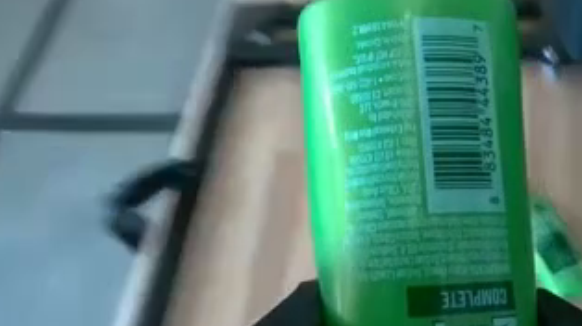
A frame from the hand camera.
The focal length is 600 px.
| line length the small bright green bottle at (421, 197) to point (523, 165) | 1.9 cm |
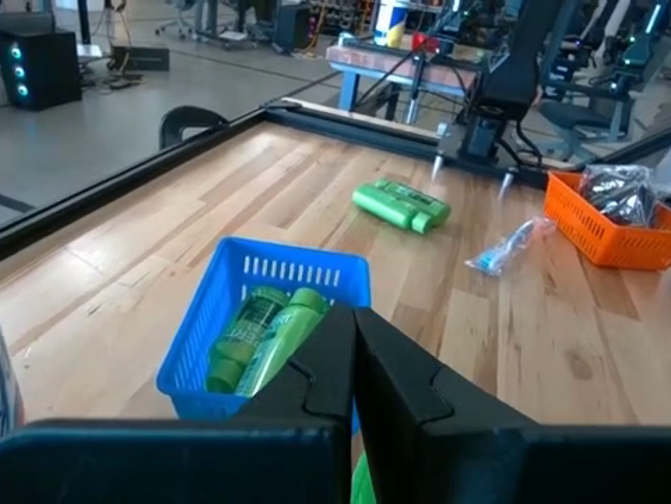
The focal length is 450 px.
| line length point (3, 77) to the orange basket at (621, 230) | 404.0 cm |
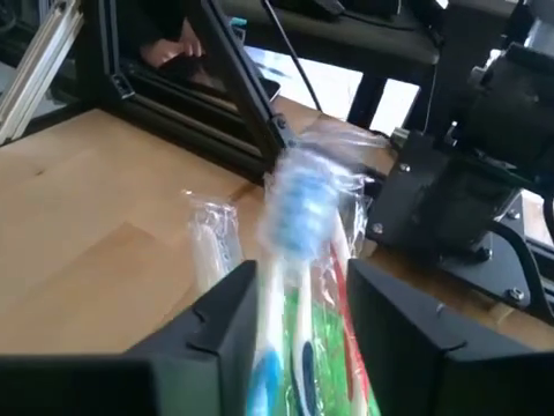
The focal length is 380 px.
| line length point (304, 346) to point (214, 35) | 23.4 cm |
